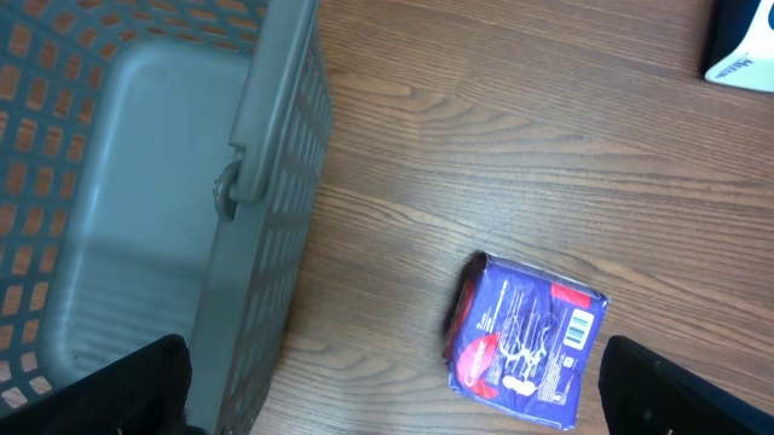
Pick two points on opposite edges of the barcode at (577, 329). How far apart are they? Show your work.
Actual size ≈ 3.3 cm
Edges: (572, 347), (584, 312)
Size in pixels = √((584 - 572)² + (347 - 312)²) = 37 px
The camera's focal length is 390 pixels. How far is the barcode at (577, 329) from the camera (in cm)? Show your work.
Distance = focal length × actual size / size in pixels = 390 × 3.3 / 37 = 34.8 cm
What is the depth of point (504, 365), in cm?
34.5
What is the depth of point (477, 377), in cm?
34.7
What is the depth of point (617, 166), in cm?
40.7
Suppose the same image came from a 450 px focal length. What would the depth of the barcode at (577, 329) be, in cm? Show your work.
Distance = focal length × actual size / size in pixels = 450 × 3.3 / 37 = 40.1 cm
